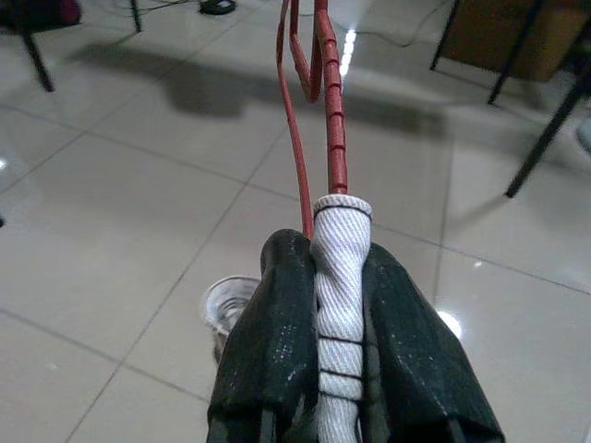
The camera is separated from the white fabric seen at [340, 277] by 7.2 cm.
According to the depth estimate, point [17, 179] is 99.2 cm from the camera.
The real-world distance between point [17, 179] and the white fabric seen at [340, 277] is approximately 120.2 cm.
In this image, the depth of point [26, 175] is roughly 100.2 cm.
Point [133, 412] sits 67.8 cm from the camera.
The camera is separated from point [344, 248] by 7.4 cm.
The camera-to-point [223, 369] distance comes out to 6.3 cm.
